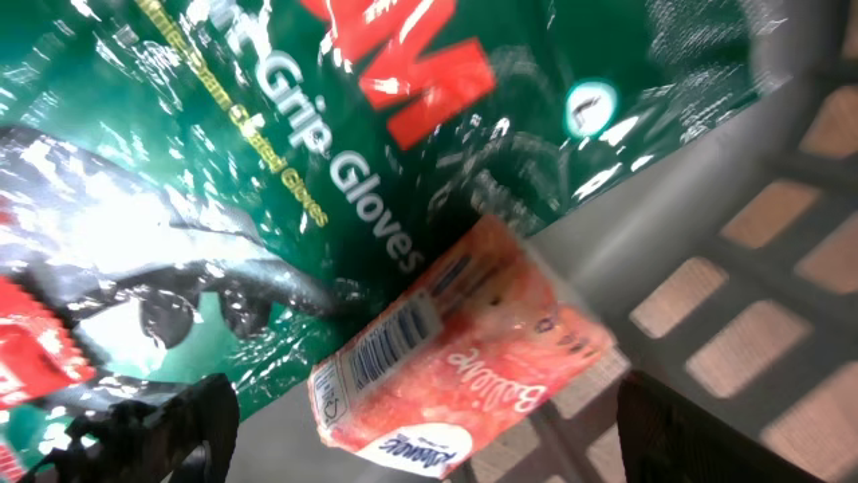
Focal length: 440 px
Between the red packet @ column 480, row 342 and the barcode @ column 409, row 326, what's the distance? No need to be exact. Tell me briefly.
Straight-line distance, the red packet @ column 480, row 342 to the barcode @ column 409, row 326: 2 centimetres.
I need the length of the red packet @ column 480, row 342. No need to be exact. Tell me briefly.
The actual length of the red packet @ column 480, row 342 is close to 7 centimetres.
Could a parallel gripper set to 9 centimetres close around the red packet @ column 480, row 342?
Yep.
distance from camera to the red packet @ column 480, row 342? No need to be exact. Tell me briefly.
The red packet @ column 480, row 342 lies at roughly 10 centimetres from the camera.
